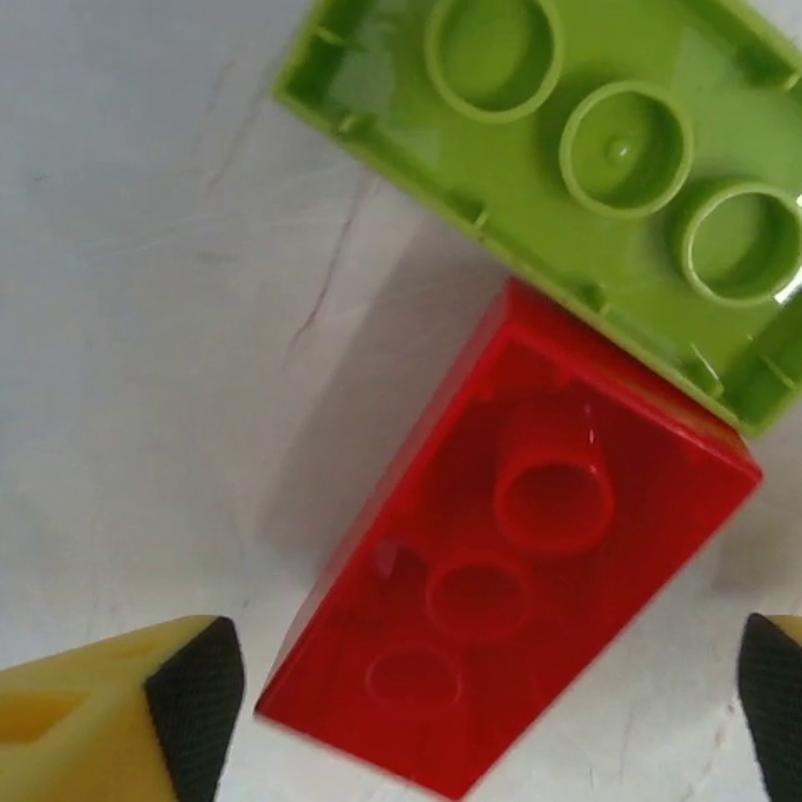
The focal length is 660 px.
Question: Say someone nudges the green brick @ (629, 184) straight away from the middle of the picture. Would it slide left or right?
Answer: right

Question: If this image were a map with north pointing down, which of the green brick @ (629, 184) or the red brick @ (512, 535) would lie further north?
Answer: the red brick

